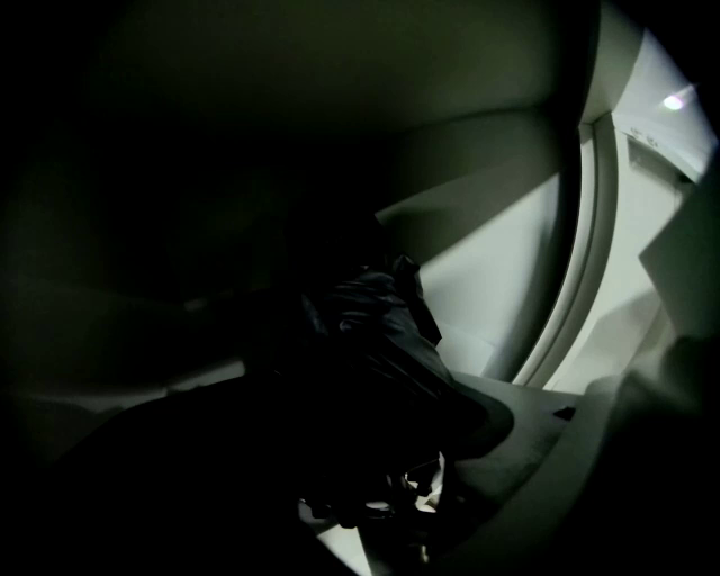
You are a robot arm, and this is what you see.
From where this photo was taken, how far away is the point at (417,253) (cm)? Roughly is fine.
22 cm, roughly.
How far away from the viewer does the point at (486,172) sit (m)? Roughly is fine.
Roughly 0.12 m from the viewpoint.
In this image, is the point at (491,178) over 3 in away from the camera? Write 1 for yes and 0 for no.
1
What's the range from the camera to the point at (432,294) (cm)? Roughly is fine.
It's roughly 22 cm from the lens.
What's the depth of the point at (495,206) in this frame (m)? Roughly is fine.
Roughly 0.13 m.
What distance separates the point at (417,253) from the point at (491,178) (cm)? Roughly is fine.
13 cm
